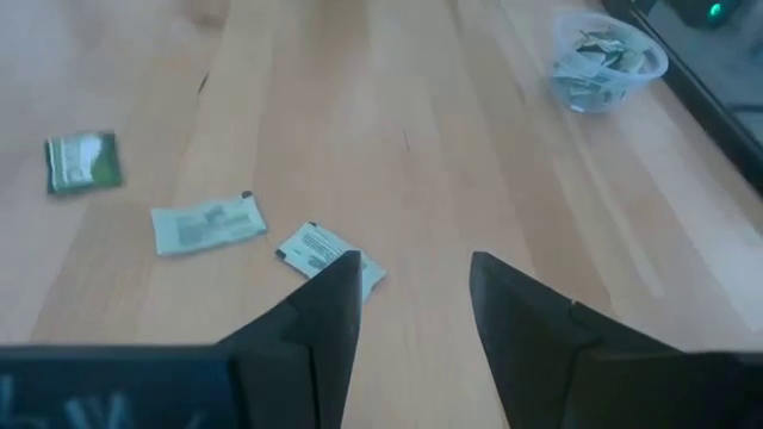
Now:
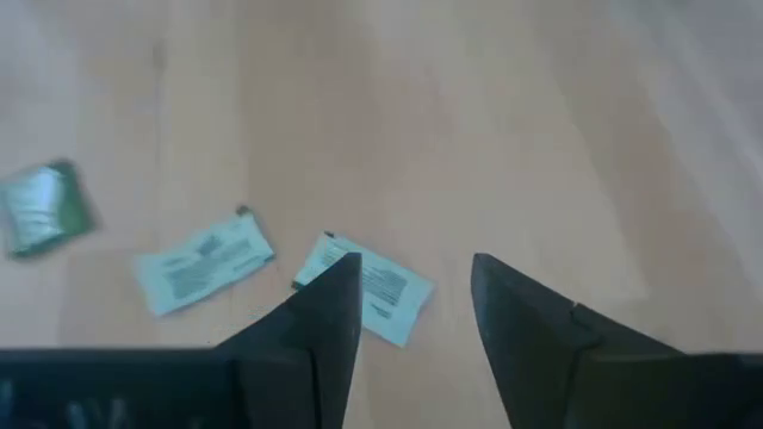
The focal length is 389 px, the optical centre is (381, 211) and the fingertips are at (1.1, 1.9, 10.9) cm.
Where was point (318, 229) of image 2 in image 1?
[305, 218]
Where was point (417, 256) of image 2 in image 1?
[376, 250]
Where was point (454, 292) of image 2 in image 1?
[401, 280]
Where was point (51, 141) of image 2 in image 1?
[105, 116]
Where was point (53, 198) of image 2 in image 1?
[95, 156]
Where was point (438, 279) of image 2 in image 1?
[389, 267]
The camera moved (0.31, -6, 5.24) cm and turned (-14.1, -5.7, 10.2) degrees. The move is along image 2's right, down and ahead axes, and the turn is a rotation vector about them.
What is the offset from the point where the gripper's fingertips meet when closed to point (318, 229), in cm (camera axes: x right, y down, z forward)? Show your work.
In image 1: (305, 218)
Lens distortion: small
Corrected for the turn = (305, 218) rotated by (14.1, 5.7, -10.2) degrees = (337, 132)
Disparity in y = 132 - 229 = -97 px
Pixels from centre = 132 - 211 = -79 px
Depth = (focal length * move down - pixels from centre * move ahead) / disparity = (389 * (-6) - (-79) * 5.24) / (-97) = (-2334 - (-413.96)) / (-97) = -1920.04 / (-97) = 19.8 cm
Right of the camera = (x - centre x) * depth / focal length = (318 - 381) * 19.8 / 389 = -3.2 cm
Down from the camera = (y - centre y) * depth / focal length = (229 - 211) * 19.8 / 389 = 0.9 cm
Offset = (right, down, depth) - fingertips = (-3.2, 0.9, 19.8) - (1.1, 1.9, 10.9) = (-4.3, -1.0, 8.9) cm
If I closed now, would that point be between the fingertips? no
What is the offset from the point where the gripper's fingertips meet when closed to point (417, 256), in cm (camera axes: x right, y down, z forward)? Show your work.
In image 1: (376, 250)
Lens distortion: small
Corrected for the turn = (376, 250) rotated by (14.1, 5.7, -10.2) degrees = (413, 151)
Disparity in y = 151 - 256 = -105 px
Pixels from centre = 151 - 211 = -60 px
Depth = (focal length * move down - pixels from centre * move ahead) / disparity = (389 * (-6) - (-60) * 5.24) / (-105) = (-2334 - (-314.4)) / (-105) = -2019.6 / (-105) = 19.2 cm
Right of the camera = (x - centre x) * depth / focal length = (417 - 381) * 19.2 / 389 = 1.8 cm
Down from the camera = (y - centre y) * depth / focal length = (256 - 211) * 19.2 / 389 = 2.2 cm
Offset = (right, down, depth) - fingertips = (1.8, 2.2, 19.2) - (1.1, 1.9, 10.9) = (0.7, 0.3, 8.3) cm
If I closed now, would that point be between the fingertips? no
